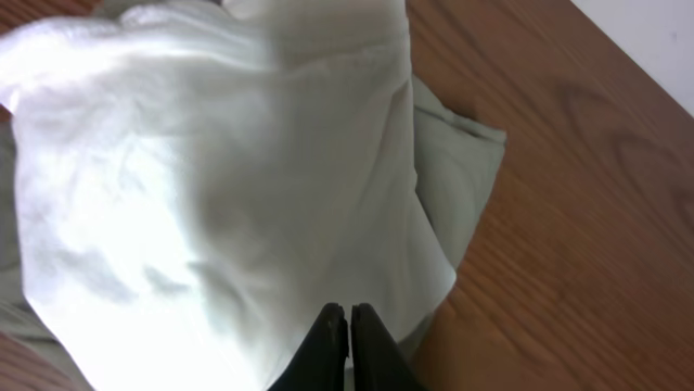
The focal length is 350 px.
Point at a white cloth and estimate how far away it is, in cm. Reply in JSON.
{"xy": [143, 205], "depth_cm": 18.6}
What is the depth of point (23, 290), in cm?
19.5
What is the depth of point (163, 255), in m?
0.18
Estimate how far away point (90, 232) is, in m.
0.19
